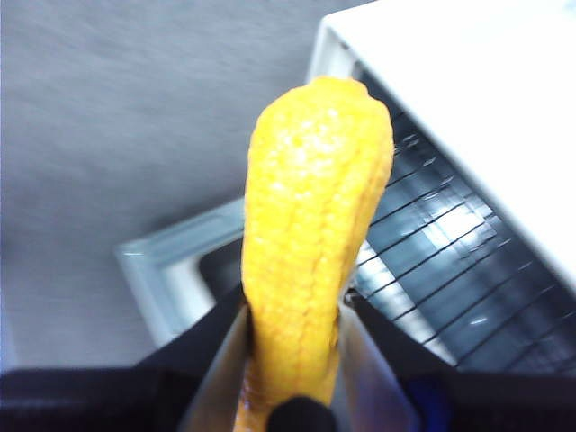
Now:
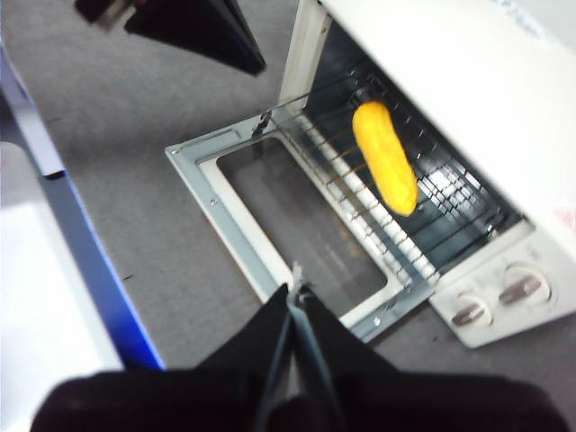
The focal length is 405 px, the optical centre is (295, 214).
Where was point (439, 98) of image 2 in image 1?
[555, 201]
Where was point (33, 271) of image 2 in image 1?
out of view
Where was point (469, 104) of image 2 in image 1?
out of view
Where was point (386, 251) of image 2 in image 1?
hidden
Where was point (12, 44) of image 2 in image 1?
out of view
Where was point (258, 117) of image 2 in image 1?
hidden
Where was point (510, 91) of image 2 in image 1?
out of view
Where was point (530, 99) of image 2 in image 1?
out of view
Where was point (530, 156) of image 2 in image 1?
out of view
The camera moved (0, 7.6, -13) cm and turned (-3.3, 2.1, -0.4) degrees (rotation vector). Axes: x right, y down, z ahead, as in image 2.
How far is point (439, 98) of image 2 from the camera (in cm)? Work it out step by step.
In image 1: (555, 201)
Lens distortion: small
With the camera's turn undone = (555, 201) rotated by (3.3, -2.1, 0.4) degrees = (535, 180)
Disparity in x = 535 - 439 = 96 px
Pixels from centre = 535 - 295 = 240 px
Depth = (focal length × move right - pixels from centre × move ahead) / disparity = (405 × 0 - 240 × (-13)) / 96 = (0 - (-3120)) / 96 = 3120 / 96 = 32.5 cm
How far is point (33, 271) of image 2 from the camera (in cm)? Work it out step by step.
In image 1: out of view, so can't triangulate
Depth ≈ 39.6 cm
